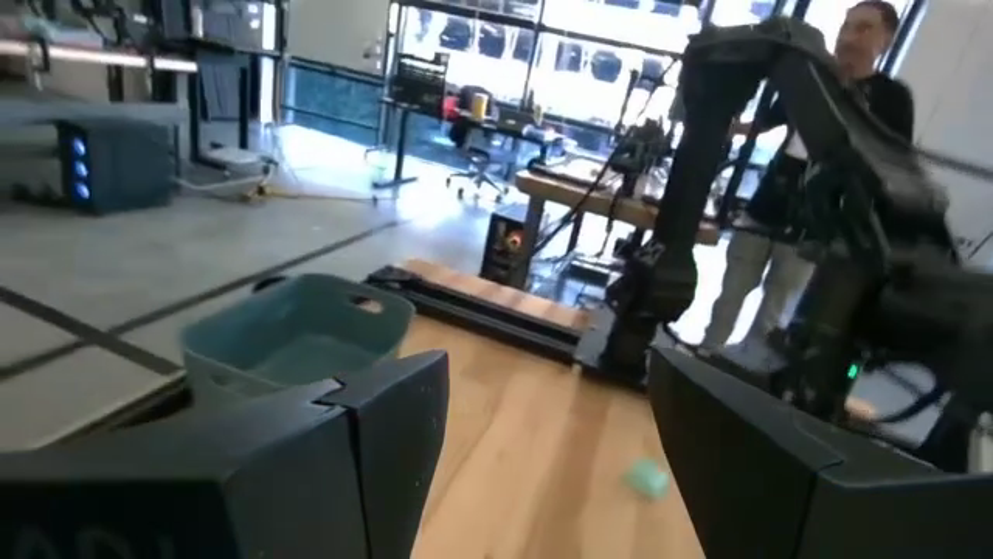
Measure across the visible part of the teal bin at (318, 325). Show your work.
True size ≈ 22.3 cm
Edges: (185, 361), (407, 301)
Size in the image = √((407 − 185)² + (361 − 301)²) = 230 px
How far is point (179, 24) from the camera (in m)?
3.517
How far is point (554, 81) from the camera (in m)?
4.079
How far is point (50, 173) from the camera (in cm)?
286.2
